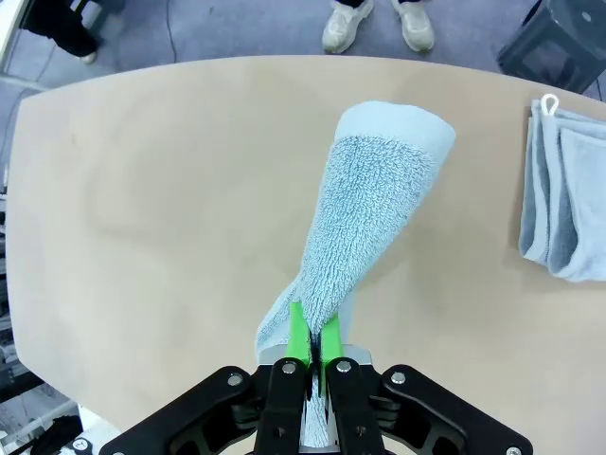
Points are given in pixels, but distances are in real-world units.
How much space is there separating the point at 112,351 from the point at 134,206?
23.9 cm

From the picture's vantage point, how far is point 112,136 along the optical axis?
0.440 m

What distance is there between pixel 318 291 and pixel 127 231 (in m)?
0.397

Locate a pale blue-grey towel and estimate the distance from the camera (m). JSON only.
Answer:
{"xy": [365, 203], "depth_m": 0.133}

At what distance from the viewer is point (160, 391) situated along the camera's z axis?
445 mm

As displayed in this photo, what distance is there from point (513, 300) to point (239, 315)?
1.046ft

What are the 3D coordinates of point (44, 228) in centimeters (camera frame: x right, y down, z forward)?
(-47.2, -0.8, 49.4)

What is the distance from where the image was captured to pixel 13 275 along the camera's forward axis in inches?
21.00

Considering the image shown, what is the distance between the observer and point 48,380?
527mm

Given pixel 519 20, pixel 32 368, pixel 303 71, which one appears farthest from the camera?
pixel 519 20

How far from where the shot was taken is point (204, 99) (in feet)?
1.309

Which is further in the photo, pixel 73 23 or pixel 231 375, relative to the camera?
pixel 73 23

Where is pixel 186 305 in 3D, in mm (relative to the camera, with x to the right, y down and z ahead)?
(-154, 94, 420)

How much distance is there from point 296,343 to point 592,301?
1.265ft

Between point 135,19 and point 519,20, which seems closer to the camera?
point 519,20

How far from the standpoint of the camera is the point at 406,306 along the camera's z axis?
353mm

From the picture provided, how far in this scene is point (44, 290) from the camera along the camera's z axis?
504 mm

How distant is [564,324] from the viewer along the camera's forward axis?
30.6 centimetres
